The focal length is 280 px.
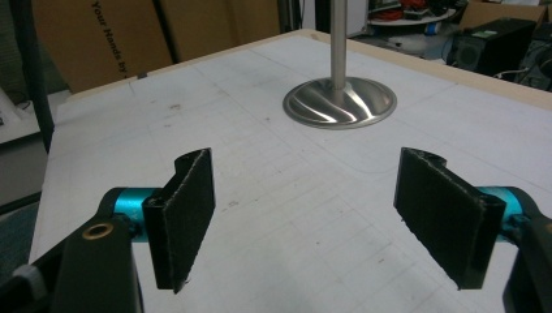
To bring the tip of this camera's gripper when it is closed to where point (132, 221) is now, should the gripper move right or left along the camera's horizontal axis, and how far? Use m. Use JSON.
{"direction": "left", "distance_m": 0.046}

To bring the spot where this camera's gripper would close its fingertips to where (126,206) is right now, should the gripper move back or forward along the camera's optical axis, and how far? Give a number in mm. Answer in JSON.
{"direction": "back", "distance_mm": 38}

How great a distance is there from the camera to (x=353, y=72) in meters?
0.450

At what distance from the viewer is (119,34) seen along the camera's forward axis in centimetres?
163.5

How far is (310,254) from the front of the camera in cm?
20.2

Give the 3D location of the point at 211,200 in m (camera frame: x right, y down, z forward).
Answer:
(-0.024, 0.016, 0.105)

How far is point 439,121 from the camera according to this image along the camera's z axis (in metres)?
0.313

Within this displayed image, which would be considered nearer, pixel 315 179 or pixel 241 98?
pixel 315 179

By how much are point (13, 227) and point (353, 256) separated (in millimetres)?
410

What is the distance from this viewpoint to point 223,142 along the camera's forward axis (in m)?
0.332

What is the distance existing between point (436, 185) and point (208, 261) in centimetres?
17.3

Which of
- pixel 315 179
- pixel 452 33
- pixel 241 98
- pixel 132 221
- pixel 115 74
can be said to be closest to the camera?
pixel 132 221

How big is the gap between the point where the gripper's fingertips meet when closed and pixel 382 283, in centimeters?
11.6

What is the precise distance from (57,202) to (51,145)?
0.460 feet

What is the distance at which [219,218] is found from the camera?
23.9 cm

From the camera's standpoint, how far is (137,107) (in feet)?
1.444

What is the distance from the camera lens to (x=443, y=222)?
3.07 inches

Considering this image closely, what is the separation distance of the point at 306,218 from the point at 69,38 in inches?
73.39

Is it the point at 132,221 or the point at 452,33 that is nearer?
the point at 132,221

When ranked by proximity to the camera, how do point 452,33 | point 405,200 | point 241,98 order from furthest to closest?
1. point 452,33
2. point 241,98
3. point 405,200

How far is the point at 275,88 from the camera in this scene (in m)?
0.438

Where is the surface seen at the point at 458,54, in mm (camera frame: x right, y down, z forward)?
(972, -540, 1491)

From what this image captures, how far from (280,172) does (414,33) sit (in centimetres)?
308.7

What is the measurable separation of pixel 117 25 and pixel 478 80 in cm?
181.5

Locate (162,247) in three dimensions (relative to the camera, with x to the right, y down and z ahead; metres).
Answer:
(-0.027, 0.022, 0.068)

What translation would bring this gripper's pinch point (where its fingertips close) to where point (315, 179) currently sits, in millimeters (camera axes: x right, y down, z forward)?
(28, 15, 151)
